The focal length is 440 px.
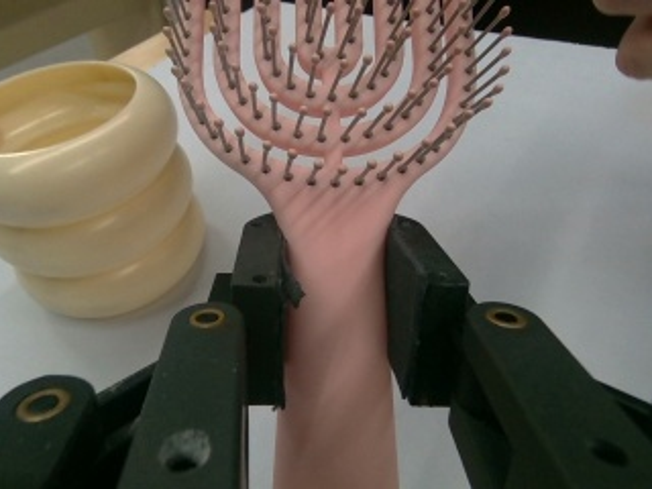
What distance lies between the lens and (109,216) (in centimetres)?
18.4

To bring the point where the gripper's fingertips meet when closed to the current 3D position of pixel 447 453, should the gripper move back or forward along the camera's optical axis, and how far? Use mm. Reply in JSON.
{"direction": "forward", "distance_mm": 71}

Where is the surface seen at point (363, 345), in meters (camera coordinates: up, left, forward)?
(-0.019, -0.007, 0.083)

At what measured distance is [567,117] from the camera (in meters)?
0.349

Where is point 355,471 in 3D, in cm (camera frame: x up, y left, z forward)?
(-4.6, -0.6, 9.0)

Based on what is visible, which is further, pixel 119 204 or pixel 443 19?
pixel 119 204

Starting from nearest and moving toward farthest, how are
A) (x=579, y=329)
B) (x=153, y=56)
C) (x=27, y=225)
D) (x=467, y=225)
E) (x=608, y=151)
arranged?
(x=27, y=225) → (x=579, y=329) → (x=467, y=225) → (x=608, y=151) → (x=153, y=56)

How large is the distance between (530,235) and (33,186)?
0.254 metres

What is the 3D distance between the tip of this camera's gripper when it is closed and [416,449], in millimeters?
115

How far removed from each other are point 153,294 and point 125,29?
1.712m

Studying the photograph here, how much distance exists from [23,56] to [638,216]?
5.406 feet

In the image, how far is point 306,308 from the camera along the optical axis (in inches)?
3.30

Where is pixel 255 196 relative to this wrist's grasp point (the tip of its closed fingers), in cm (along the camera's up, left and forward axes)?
(3.4, 4.7, 18.0)

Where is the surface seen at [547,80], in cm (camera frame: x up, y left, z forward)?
(13.7, -18.4, 38.7)

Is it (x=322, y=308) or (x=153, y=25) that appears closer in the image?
(x=322, y=308)

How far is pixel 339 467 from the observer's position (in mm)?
90

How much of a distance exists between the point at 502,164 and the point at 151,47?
428mm

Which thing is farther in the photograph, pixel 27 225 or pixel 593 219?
pixel 593 219

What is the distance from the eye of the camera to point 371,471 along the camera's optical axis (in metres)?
0.091

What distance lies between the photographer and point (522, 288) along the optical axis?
0.787ft

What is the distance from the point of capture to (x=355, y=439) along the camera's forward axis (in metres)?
0.088

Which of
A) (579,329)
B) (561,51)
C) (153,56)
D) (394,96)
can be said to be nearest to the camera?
(579,329)

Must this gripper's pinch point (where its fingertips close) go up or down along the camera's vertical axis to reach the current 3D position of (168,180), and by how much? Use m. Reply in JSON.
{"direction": "up", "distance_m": 0.033}

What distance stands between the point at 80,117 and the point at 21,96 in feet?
0.092

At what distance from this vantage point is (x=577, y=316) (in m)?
0.228

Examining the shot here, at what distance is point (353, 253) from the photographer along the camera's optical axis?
0.082 metres

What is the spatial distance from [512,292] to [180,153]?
18.6cm
